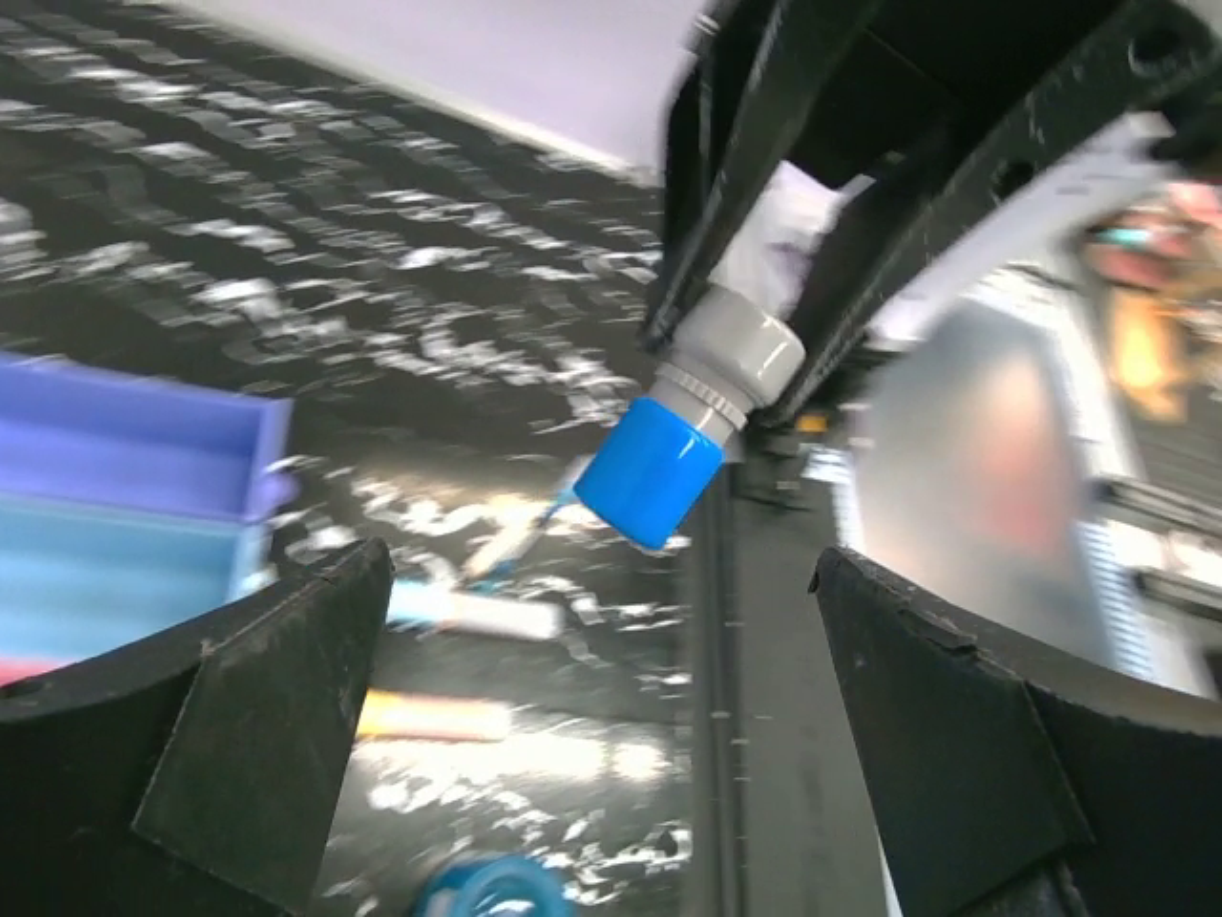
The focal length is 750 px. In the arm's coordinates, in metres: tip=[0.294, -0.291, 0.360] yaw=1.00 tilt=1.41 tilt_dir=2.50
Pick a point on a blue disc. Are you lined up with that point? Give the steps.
Blue disc: pixel (472, 887)
Going straight down, the gripper lands at: (368, 775)
Gap right in the image ~ 0.049 m
Gap up in the image ~ -0.056 m
Image right, in the arm's axes = (cos(yaw), sin(yaw)) = (cos(1.00), sin(1.00)) = (0.540, 0.841)
Image up, in the arm's axes = (-sin(yaw), cos(yaw)) = (-0.841, 0.540)
Move = gap right * image right + gap up * image up = 0.049 * (0.540, 0.841) + (-0.056) * (-0.841, 0.540) = (0.074, 0.011) m
New position = tip + move = (0.294, -0.291) + (0.074, 0.011) = (0.368, -0.280) m
Length of the move = sqrt(0.074**2 + 0.011**2) = 0.075 m
Lined up (within 0.02 m)? 0.075 >= 0.02, so no
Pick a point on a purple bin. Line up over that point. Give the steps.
Purple bin: pixel (100, 438)
Going straight down, the gripper lands at: (368, 775)
Gap right in the image ~ -0.183 m
Gap up in the image ~ 0.170 m
Image right, in the arm's axes = (cos(yaw), sin(yaw)) = (cos(1.00), sin(1.00)) = (0.540, 0.841)
Image up, in the arm's axes = (-sin(yaw), cos(yaw)) = (-0.841, 0.540)
Move = gap right * image right + gap up * image up = -0.183 * (0.540, 0.841) + 0.170 * (-0.841, 0.540) = (-0.242, -0.062) m
New position = tip + move = (0.294, -0.291) + (-0.242, -0.062) = (0.052, -0.353) m
Length of the move = sqrt((-0.242)**2 + (-0.062)**2) = 0.250 m
Lined up already (within 0.02 m)? 0.250 >= 0.02, so no
